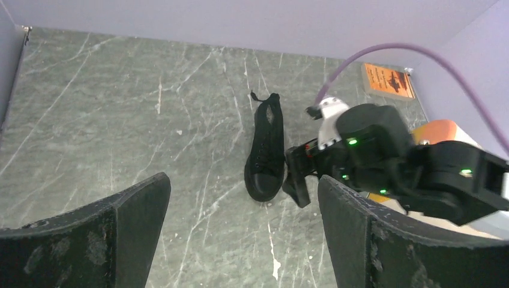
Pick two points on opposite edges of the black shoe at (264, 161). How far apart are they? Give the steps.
Actual size ≈ 24.6 cm
Endpoints: (262, 201), (269, 97)
Apparent size = sqrt((269 - 262)^2 + (201 - 97)^2) = 104 px
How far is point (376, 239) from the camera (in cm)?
7.8
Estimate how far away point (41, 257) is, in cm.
5.9
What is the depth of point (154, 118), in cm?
58.4
